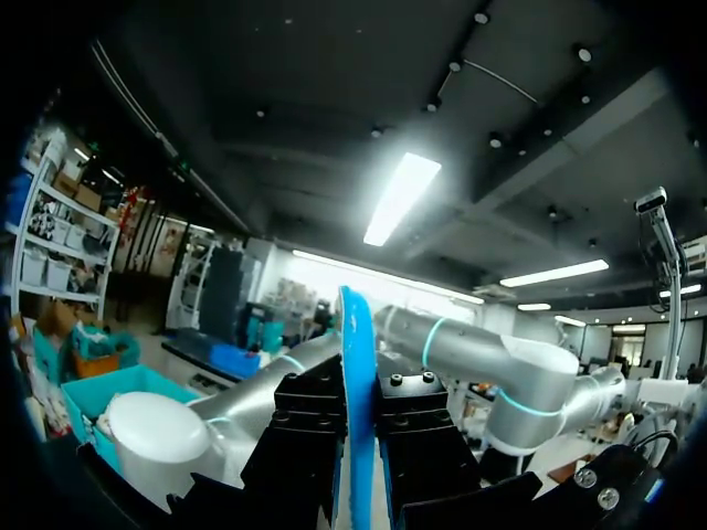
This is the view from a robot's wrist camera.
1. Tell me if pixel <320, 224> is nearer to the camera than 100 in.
No.
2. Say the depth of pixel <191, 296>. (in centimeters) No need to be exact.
324
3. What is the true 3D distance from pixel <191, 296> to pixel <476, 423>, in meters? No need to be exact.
4.56
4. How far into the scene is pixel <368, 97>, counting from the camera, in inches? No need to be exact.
66
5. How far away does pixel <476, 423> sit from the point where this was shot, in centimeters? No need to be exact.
196
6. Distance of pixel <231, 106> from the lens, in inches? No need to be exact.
76
